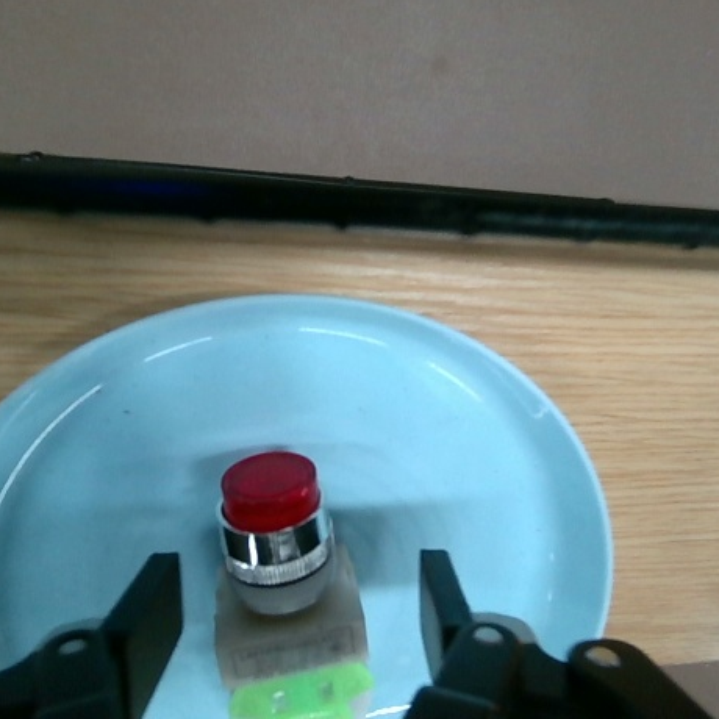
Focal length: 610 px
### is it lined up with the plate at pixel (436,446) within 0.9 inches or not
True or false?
false

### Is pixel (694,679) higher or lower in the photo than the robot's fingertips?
Pixel (694,679) is lower in the photo.

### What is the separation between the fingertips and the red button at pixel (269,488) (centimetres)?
Looks like 3.4 centimetres.

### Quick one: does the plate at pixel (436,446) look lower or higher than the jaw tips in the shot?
In the shot, the plate at pixel (436,446) appears higher than the jaw tips.

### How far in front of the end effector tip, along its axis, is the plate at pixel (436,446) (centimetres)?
Roughly 0.7 centimetres ahead of the tips.

